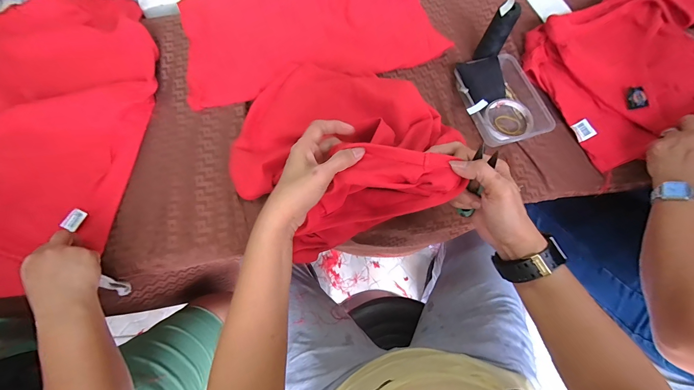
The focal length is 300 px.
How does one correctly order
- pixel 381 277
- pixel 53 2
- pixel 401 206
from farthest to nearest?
pixel 381 277
pixel 53 2
pixel 401 206

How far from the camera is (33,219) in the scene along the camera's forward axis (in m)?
0.471

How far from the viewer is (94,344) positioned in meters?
0.341

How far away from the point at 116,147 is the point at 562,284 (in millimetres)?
670

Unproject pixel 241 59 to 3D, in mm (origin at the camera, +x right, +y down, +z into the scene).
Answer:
(-202, -258, 567)

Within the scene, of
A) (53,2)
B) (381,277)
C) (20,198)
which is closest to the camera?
(20,198)

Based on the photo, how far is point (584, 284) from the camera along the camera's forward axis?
0.604 metres

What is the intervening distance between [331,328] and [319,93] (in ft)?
1.345

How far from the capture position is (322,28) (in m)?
0.590

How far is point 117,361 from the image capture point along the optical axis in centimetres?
35.7

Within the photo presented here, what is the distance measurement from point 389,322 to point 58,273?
0.524 meters

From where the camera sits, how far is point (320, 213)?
41.3 centimetres

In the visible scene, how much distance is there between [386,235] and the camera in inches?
20.39

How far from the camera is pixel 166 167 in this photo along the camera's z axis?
1.650 feet

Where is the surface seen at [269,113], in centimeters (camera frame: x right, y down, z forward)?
(-13.2, -13.8, 50.1)

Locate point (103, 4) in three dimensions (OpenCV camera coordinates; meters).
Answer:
(-0.528, -0.414, 0.644)

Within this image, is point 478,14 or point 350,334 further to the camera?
point 478,14

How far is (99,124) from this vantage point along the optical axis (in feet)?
1.671

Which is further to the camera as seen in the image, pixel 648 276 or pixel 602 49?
pixel 602 49

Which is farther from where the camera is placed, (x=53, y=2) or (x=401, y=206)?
(x=53, y=2)

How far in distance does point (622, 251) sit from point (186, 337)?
32.77 inches

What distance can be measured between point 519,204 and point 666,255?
0.289m

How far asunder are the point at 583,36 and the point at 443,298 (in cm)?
55.9
